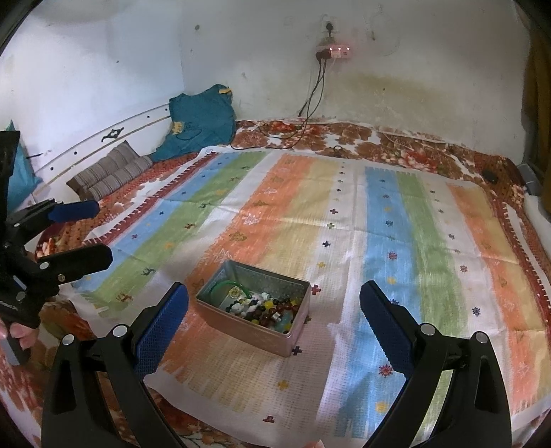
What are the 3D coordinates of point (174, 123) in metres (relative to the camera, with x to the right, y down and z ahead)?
(-0.593, -0.590, 1.084)

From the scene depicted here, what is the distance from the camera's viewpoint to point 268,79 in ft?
3.302

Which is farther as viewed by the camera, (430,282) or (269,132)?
(269,132)

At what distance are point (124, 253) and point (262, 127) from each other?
920mm

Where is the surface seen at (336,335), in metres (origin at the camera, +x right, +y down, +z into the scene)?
(0.089, 0.162, 0.279)

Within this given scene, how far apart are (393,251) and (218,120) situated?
1.050 meters

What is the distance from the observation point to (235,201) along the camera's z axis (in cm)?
59.4

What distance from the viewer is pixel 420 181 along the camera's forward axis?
65.4cm

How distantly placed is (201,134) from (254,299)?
3.003 ft

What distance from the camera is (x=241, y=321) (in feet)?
0.818

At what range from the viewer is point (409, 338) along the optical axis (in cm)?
6.2

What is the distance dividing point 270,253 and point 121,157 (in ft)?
2.945

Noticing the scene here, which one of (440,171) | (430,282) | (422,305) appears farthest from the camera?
(440,171)

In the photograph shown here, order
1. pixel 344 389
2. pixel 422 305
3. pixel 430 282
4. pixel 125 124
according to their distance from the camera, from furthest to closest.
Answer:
pixel 125 124, pixel 430 282, pixel 422 305, pixel 344 389

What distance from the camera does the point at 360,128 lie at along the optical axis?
0.933 meters

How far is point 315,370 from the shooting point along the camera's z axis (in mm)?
240

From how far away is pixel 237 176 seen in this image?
0.710m

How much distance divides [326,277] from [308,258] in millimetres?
56

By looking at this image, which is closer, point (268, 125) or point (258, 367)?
point (258, 367)

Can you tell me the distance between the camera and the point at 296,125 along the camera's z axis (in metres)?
1.064

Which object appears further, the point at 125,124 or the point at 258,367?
the point at 125,124

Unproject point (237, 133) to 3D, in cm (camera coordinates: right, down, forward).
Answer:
(-19.8, -47.0, 105.7)

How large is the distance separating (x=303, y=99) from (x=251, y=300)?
1043 millimetres
